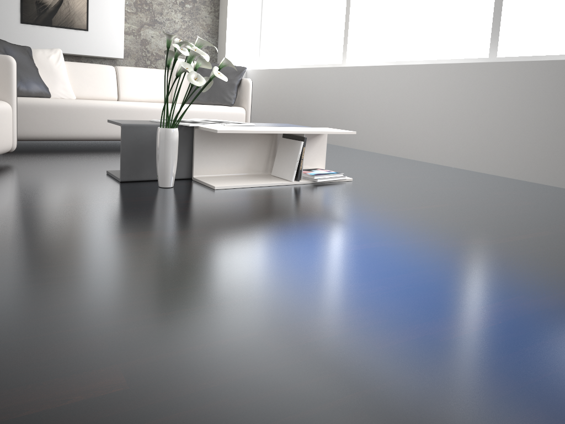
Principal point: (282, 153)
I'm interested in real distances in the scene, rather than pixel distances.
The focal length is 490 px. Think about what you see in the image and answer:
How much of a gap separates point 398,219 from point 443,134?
226cm

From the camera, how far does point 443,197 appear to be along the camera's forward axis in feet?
8.96

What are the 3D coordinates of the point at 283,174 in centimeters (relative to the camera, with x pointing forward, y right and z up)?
(291, 1, -13)

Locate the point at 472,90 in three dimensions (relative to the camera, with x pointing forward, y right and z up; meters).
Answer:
(3.94, 1.54, 0.51)

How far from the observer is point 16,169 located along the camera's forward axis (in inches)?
110

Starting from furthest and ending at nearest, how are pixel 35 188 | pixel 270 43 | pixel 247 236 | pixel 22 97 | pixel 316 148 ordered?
pixel 270 43
pixel 22 97
pixel 316 148
pixel 35 188
pixel 247 236

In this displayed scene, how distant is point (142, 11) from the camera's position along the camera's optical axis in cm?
664

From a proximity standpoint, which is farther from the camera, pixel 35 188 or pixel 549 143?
pixel 549 143

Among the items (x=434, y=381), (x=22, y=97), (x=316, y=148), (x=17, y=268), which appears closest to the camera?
(x=434, y=381)

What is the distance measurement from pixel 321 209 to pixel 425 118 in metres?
2.44

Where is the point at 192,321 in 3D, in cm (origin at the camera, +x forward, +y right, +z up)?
(108, -20, -37)

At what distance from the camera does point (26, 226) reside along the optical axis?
5.61 ft

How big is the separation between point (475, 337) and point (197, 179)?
6.26 ft

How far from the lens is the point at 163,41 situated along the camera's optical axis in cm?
685

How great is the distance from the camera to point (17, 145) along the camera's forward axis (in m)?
3.83

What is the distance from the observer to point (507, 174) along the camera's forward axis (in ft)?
12.1

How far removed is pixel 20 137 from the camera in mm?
3650

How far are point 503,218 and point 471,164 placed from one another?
1752 millimetres

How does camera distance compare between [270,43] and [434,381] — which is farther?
[270,43]

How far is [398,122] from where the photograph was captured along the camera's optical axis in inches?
183

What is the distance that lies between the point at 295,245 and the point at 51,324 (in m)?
0.84

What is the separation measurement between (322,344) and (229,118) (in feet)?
12.2

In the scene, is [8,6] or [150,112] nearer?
[150,112]
